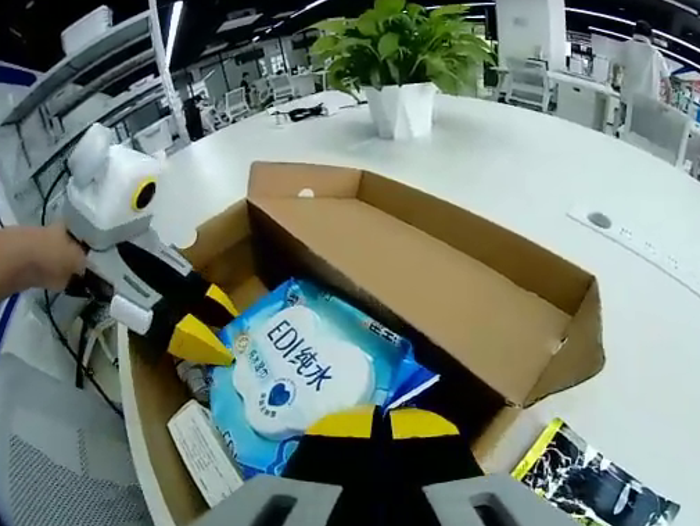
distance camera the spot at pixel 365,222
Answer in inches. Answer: Roughly 11.3 inches.
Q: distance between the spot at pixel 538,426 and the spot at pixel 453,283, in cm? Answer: Roughly 12.4 centimetres.
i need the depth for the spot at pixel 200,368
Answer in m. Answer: Roughly 0.218 metres.
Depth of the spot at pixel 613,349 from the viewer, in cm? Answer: Roughly 16.7 centimetres.
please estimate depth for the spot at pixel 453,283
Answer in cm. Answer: Roughly 19.7 centimetres.
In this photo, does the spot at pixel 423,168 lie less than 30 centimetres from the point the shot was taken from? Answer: No.
